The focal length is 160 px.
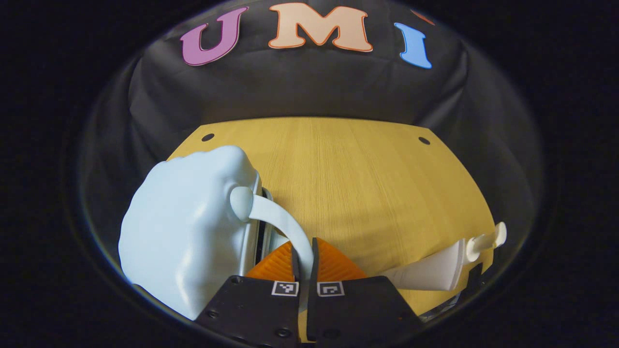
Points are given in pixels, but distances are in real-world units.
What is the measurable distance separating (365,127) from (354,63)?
11.02 inches

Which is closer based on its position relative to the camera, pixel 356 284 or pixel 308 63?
pixel 356 284

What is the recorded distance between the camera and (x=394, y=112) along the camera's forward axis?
0.526 metres

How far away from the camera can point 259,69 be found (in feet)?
1.256

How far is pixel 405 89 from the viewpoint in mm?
428

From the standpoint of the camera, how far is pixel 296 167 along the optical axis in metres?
0.373

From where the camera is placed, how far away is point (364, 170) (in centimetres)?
36.6

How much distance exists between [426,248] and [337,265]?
0.265 metres

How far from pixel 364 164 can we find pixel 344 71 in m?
0.375

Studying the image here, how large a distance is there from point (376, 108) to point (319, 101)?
23.1 cm

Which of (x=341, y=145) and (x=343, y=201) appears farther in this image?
(x=341, y=145)

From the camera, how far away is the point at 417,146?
1.477 ft

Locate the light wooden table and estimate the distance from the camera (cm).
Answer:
[358,183], 33.6 cm

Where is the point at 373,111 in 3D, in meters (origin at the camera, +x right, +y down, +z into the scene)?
(0.258, -0.299, 0.532)

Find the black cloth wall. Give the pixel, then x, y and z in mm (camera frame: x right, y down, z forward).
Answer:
[310,87], at (5, -360, 458)

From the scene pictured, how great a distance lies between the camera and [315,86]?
455mm

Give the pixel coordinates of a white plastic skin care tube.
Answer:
(435,271)

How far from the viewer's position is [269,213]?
0.425 feet

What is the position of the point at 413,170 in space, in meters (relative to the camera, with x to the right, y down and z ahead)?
(0.294, -0.021, 0.364)

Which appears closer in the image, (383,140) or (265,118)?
(383,140)
